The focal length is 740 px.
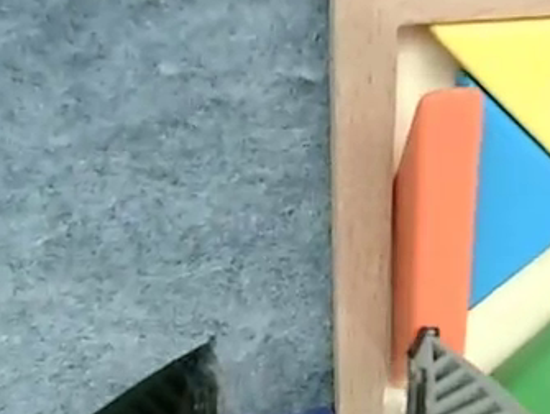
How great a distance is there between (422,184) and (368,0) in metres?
0.03

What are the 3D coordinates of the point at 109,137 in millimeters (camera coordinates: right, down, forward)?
(-30, -12, 134)

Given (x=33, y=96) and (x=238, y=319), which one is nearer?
(x=33, y=96)

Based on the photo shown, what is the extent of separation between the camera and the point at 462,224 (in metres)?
0.13

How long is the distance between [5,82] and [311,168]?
5.5cm

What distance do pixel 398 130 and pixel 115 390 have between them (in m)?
0.08

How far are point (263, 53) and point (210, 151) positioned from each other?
0.066 ft

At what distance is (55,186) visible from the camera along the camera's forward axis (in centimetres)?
13.7

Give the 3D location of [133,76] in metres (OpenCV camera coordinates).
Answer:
(-0.024, -0.022, 0.129)

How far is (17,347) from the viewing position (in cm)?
15.2

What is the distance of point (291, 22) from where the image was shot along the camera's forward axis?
0.411 ft

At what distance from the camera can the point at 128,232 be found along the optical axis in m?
0.14

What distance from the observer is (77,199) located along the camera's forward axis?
13.9 centimetres

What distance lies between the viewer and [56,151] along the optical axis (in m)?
0.13

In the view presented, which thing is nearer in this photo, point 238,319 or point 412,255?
point 412,255

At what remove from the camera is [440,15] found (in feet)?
0.38

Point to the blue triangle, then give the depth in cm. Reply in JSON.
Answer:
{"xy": [519, 201], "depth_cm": 13.1}
